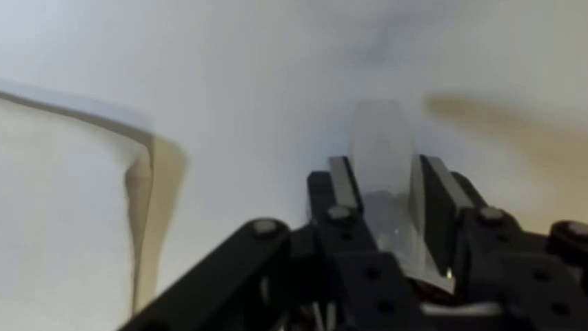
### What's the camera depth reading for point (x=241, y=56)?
From where the picture was taken, point (x=241, y=56) is about 23.1 cm away.

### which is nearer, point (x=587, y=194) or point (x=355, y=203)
Out of point (x=587, y=194) and point (x=355, y=203), closest to the camera is point (x=355, y=203).

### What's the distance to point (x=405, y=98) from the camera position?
The range from the camera to point (x=405, y=98) is 22.9 cm.

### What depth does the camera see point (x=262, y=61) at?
Looking through the camera, point (x=262, y=61) is about 23.0 cm away.

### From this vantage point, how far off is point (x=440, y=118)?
From the lens, point (x=440, y=118) is about 23.1 cm away.

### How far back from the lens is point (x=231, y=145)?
The camera is separated from point (x=231, y=145) by 24.9 cm.

